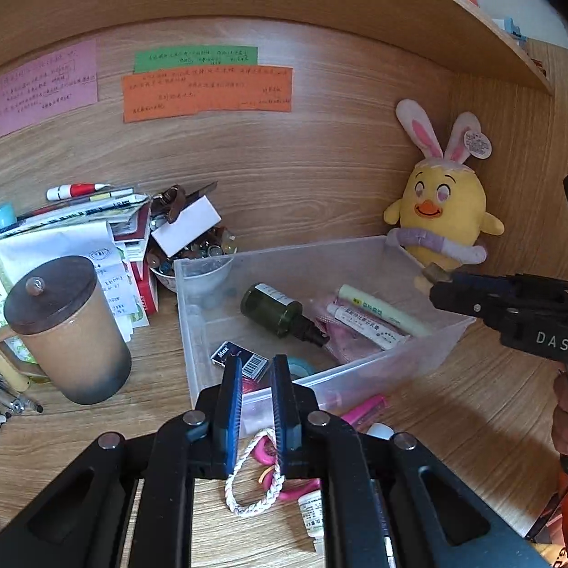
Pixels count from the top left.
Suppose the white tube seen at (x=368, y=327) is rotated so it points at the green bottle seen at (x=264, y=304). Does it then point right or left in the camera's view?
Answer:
left
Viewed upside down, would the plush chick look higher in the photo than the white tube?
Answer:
no
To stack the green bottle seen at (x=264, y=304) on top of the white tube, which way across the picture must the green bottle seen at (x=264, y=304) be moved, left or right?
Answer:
right
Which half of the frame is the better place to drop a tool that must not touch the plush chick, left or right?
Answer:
left
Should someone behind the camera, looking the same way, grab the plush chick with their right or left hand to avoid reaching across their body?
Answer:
right
